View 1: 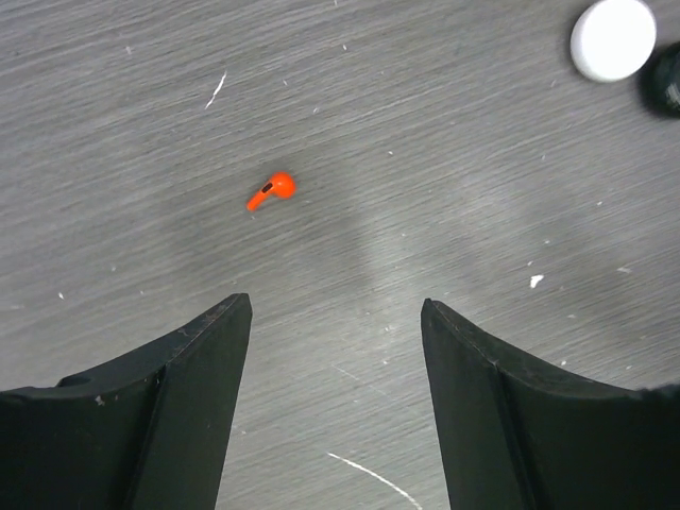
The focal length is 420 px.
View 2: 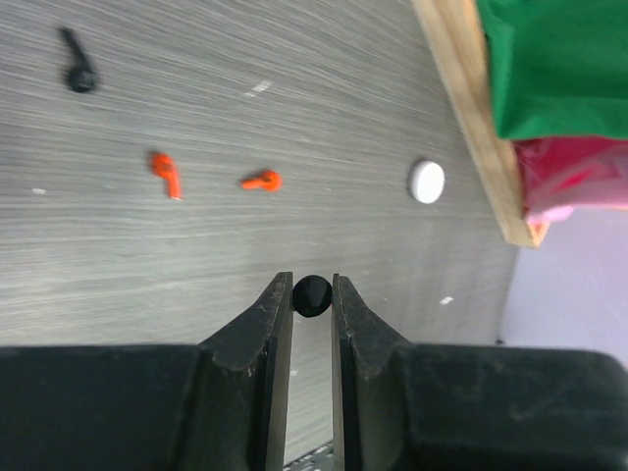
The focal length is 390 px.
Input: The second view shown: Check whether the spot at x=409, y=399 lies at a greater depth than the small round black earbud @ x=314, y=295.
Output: No.
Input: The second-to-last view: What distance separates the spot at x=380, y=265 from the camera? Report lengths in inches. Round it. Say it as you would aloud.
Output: Eleven inches.
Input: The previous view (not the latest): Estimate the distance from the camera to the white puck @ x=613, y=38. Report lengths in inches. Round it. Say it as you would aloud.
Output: Ten inches.
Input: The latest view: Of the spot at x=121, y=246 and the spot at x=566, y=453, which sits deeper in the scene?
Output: The spot at x=121, y=246.
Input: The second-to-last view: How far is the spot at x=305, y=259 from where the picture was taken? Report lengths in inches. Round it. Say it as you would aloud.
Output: Eleven inches.
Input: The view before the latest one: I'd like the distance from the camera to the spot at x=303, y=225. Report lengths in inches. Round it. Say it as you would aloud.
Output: Ten inches.
